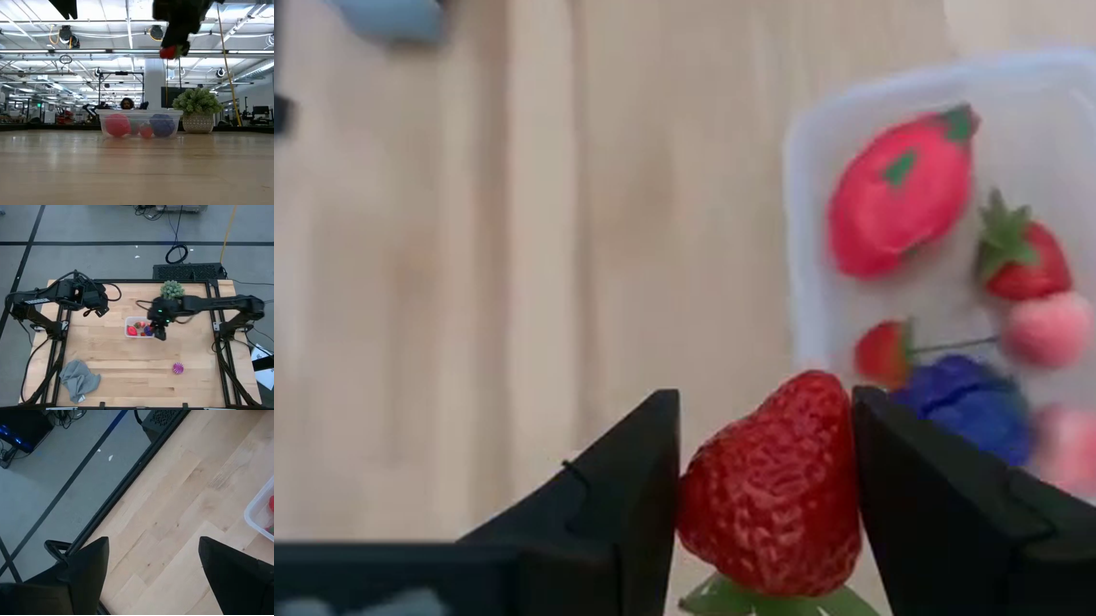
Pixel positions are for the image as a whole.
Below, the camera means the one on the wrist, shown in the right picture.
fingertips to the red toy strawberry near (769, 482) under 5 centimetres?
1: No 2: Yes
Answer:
2: Yes
